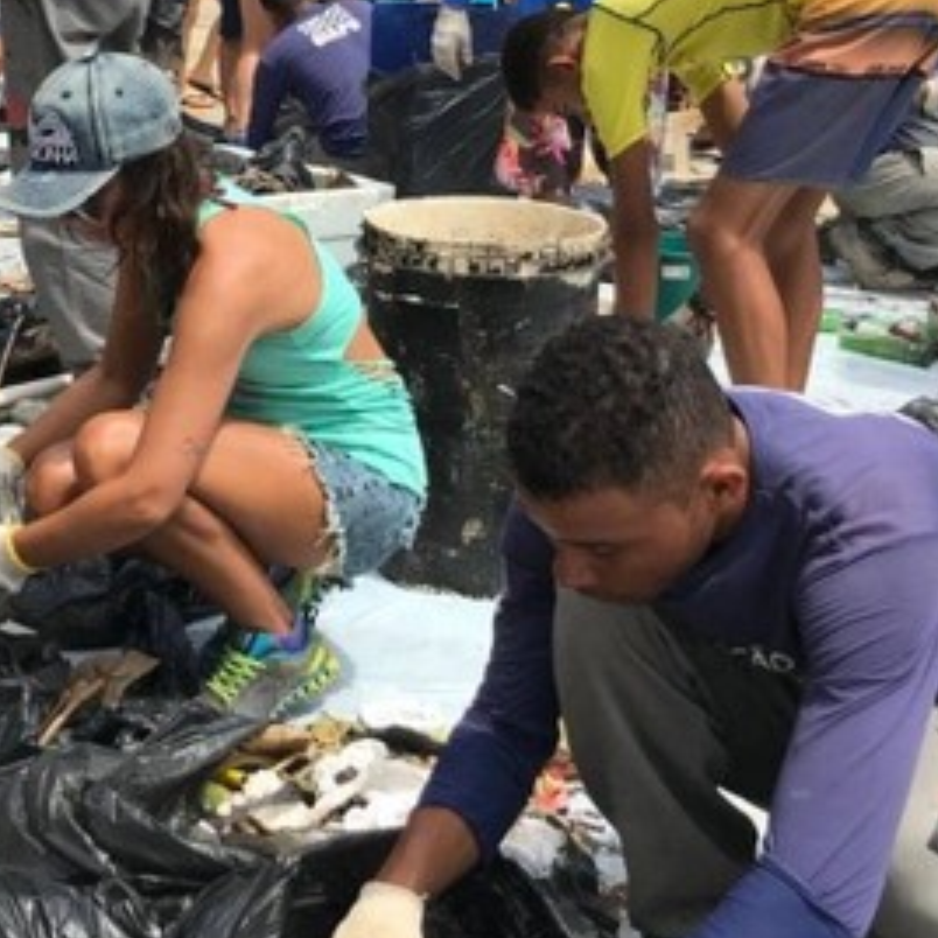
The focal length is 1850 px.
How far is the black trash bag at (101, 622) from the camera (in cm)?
303.3
